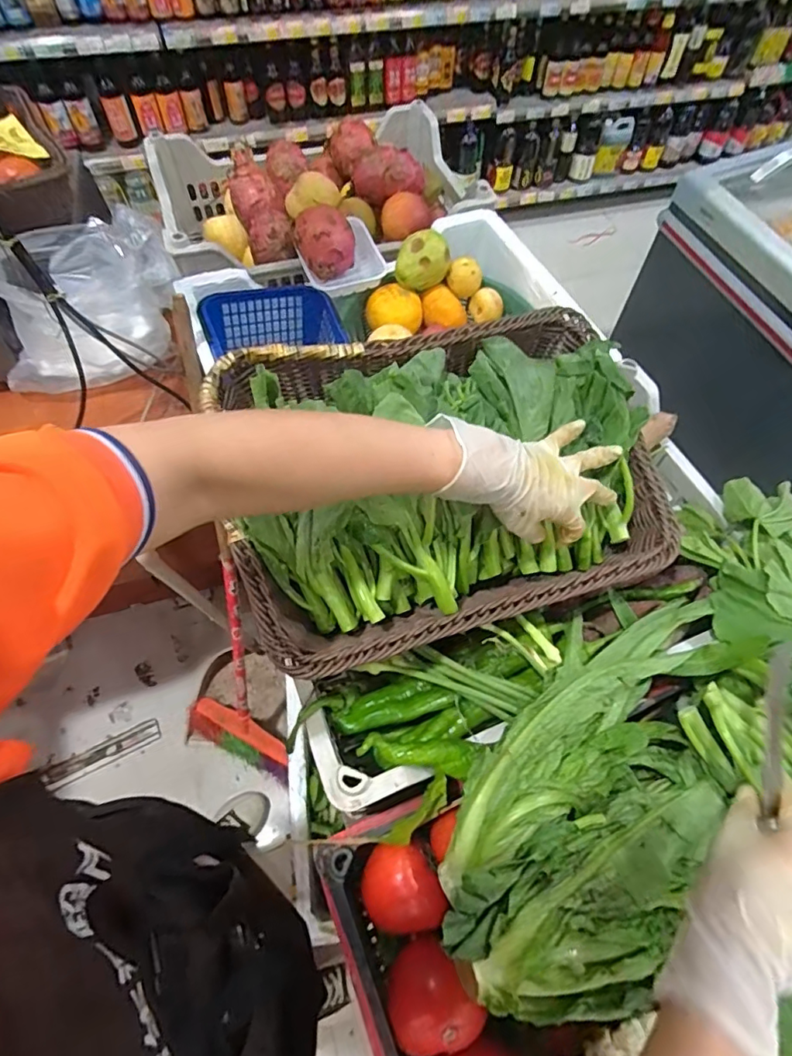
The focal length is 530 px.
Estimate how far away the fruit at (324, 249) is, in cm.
77.0
